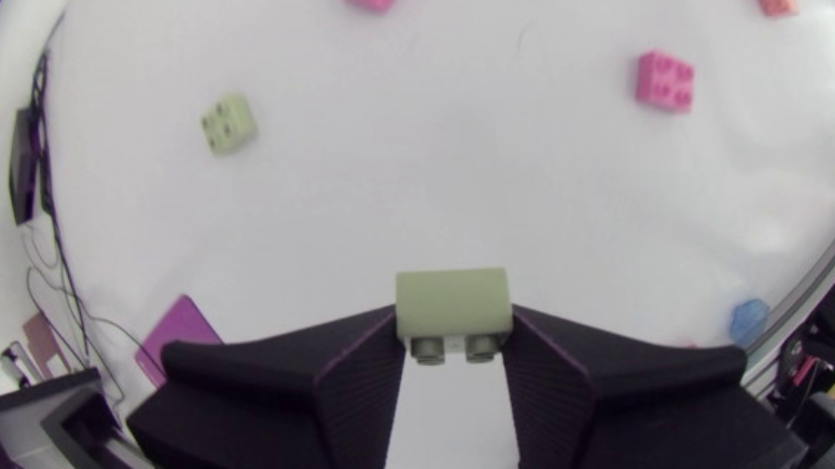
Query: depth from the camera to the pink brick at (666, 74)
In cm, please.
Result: 15.0
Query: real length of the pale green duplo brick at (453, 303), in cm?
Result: 3.1
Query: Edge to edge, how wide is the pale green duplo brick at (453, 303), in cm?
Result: 1.8
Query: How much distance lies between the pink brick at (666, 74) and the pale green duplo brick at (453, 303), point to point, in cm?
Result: 17.2
